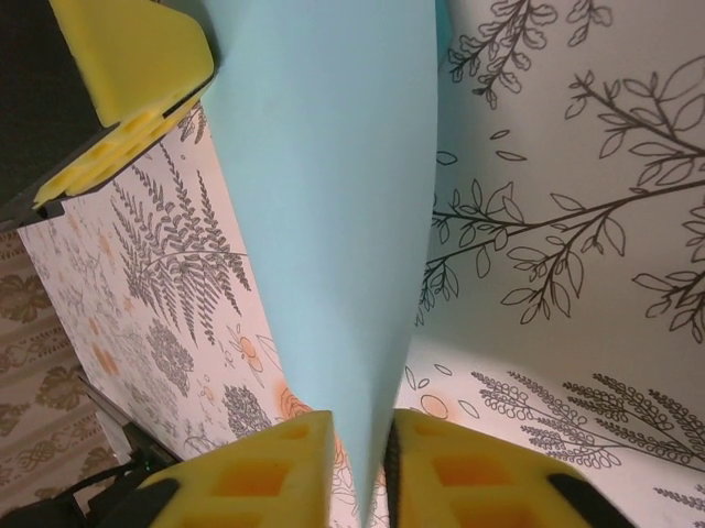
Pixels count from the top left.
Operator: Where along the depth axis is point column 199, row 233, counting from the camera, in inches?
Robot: 7.1
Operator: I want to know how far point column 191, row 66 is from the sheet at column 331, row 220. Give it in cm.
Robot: 5.7
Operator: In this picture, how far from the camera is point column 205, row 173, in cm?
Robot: 15.9
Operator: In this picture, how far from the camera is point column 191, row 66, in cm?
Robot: 11.7
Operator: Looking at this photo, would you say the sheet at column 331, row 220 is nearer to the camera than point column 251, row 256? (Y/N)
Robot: Y
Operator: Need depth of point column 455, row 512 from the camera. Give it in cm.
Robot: 5.6
